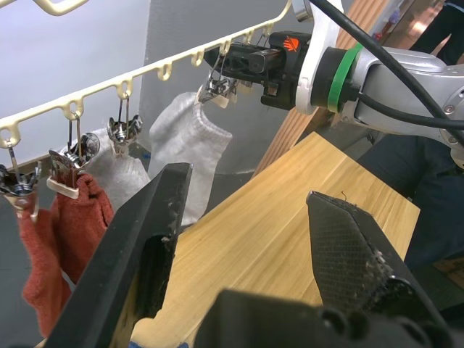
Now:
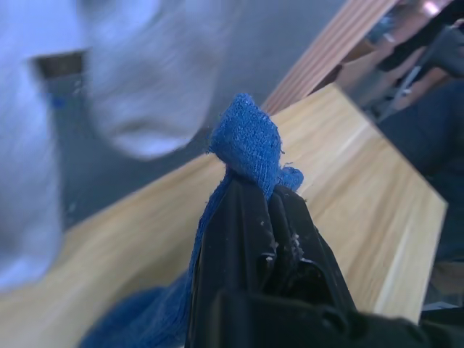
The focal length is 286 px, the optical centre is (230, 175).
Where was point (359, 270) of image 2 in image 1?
hidden
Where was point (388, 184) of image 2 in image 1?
[366, 200]
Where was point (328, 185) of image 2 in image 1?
hidden
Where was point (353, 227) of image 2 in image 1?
hidden
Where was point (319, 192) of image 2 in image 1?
hidden
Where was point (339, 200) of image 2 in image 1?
hidden
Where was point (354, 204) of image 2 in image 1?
hidden
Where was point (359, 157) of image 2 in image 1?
[342, 185]
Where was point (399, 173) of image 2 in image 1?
[375, 191]
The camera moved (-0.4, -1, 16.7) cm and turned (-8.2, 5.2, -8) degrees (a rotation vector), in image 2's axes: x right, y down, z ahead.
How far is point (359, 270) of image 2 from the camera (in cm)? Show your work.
Match in image 1: hidden, so can't triangulate
Depth by eye ~ 25.0 cm
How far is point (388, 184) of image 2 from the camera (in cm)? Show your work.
Match in image 1: (366, 200)
Lens distortion: small
Corrected for the turn = (366, 200) rotated by (8.2, -5.2, 8) degrees = (333, 175)
Disparity in x = 333 - 388 = -55 px
Pixels from centre = 333 - 230 = 103 px
Depth = (focal length * move right - pixels from centre * move ahead) / disparity = (286 * (-0.4) - 103 * 16.7) / (-55) = (-114.4 - 1720.1) / (-55) = -1834.5 / (-55) = 33.4 cm
